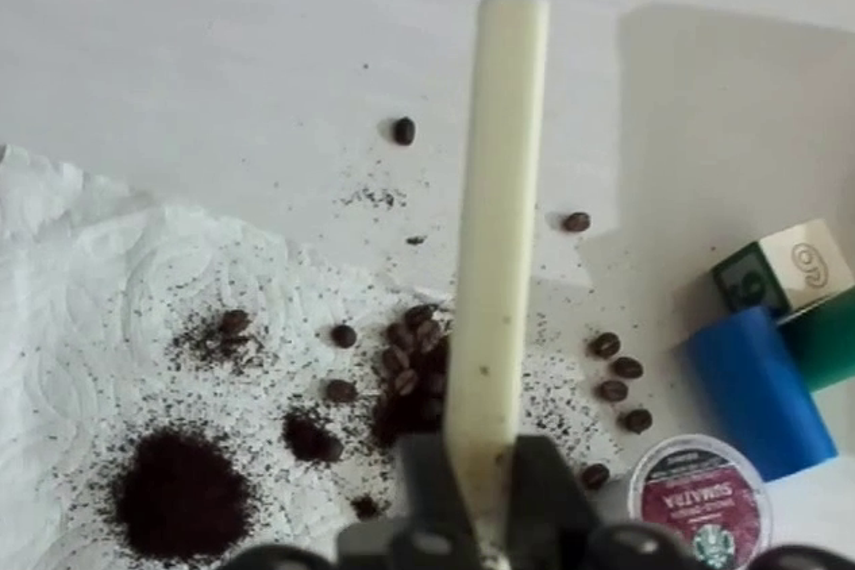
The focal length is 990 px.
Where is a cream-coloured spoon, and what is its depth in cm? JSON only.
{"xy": [497, 214], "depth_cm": 15.5}
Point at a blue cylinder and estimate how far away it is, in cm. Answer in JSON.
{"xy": [759, 392], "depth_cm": 35.0}
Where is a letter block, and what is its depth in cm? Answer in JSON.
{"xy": [784, 270], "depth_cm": 35.7}
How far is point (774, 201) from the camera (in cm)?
40.1
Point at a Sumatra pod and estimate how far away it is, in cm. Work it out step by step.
Pixel: (703, 500)
Edges: (639, 458), (766, 534)
Apparent span = √((766 - 639)² + (534 - 458)²) = 148 px
Actual span ≈ 4.7 cm
Depth = focal length · actual span / apparent span = 990 · 4.7 / 148 = 31.4 cm
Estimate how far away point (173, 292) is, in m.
0.344
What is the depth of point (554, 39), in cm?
40.0
